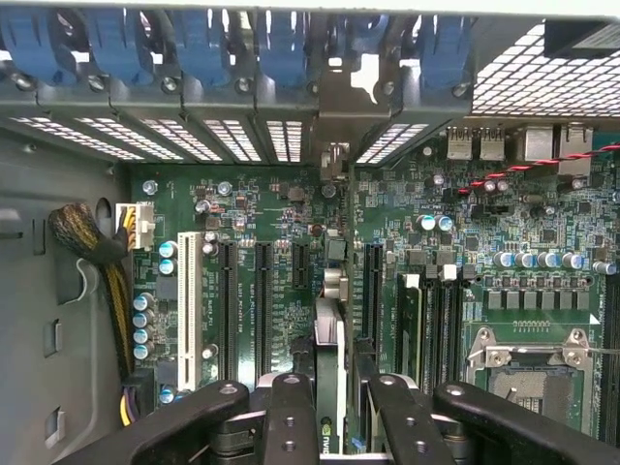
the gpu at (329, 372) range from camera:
5.3 in
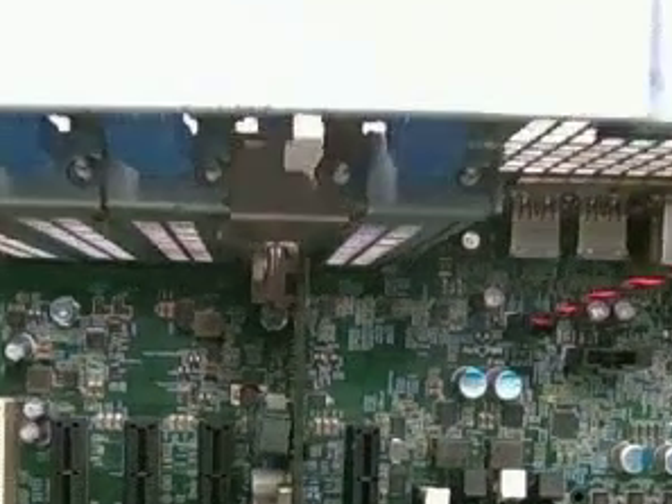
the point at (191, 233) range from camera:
7.0 in
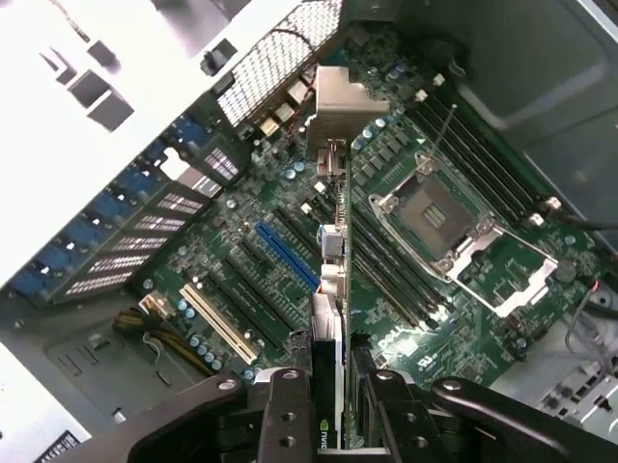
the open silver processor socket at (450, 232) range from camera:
13.0 in
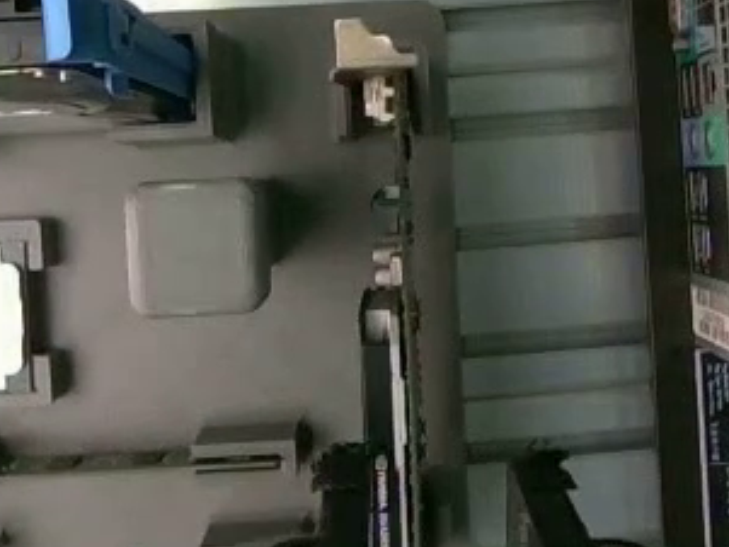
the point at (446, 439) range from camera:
13.8 in
